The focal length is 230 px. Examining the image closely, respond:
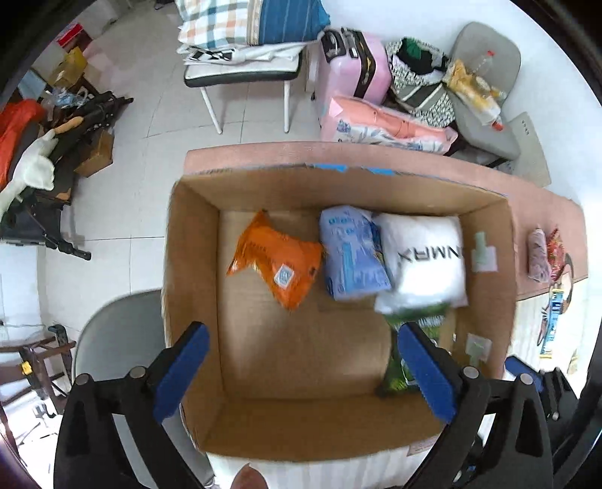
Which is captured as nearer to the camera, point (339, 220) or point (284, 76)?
point (339, 220)

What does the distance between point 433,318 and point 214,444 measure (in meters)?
0.268

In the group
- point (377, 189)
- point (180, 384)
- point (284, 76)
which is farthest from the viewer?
point (284, 76)

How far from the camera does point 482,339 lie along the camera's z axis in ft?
0.689

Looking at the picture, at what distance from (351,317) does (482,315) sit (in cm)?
17.3

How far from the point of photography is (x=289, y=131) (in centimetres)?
101.3

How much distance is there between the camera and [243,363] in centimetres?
25.2

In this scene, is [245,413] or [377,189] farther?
[245,413]

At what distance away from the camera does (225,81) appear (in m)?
0.613

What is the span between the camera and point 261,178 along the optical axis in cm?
17.4

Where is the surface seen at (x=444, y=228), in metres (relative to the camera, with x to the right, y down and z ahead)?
(0.158, -0.030, 0.219)

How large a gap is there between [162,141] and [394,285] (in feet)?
4.307

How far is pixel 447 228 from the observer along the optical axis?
0.220m

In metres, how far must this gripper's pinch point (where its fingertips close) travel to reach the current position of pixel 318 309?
0.136

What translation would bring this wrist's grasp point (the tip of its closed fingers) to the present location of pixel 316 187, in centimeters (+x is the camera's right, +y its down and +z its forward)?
(1.2, -9.4, 6.4)

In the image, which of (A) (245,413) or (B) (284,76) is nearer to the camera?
(A) (245,413)

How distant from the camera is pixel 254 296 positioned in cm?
25.8

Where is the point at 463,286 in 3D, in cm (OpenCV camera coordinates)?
(18.9, 3.6, 22.0)

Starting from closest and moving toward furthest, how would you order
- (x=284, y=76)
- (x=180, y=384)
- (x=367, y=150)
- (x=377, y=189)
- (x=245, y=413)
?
1. (x=180, y=384)
2. (x=377, y=189)
3. (x=245, y=413)
4. (x=367, y=150)
5. (x=284, y=76)

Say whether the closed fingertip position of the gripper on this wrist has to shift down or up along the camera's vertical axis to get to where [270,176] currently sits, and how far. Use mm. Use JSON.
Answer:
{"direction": "up", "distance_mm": 96}

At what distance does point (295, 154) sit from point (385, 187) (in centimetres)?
13.5

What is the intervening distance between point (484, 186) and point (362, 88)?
59.8cm

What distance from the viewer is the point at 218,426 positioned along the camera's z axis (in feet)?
0.614

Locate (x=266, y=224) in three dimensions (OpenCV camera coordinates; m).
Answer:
(-0.038, -0.033, 0.244)

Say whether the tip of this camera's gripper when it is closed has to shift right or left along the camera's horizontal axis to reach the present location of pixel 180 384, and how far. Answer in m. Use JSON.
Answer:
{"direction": "left", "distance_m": 0.049}

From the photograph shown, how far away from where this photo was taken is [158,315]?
0.871 ft

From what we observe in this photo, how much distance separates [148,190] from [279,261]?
114.0 cm
